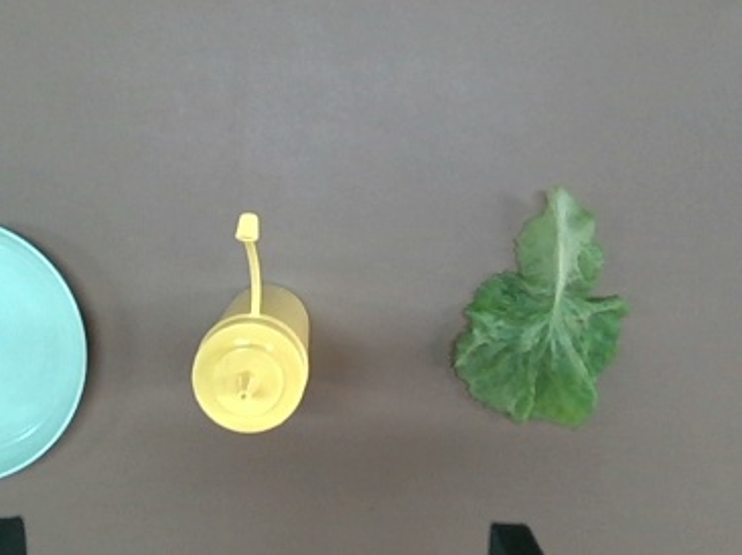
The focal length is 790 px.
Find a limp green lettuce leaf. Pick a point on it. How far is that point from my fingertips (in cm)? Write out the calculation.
Where the fingertips would meet: pixel (265, 544), depth ≈ 16.4 cm
Limp green lettuce leaf: pixel (538, 319), depth ≈ 56.4 cm
Forward = object depth − fingertip depth = 56.4 − 16.4 = 40.0 cm
Right of the fingertips ≈ 17.0 cm
Down from the fingertips ≈ -1.6 cm
Straight-line distance = √(forward² + right² + down²) = √(40.0² + 17.0² + (-1.6)²) = 43.5 cm
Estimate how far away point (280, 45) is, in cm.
56.9
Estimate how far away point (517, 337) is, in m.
0.57
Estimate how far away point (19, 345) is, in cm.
58.4
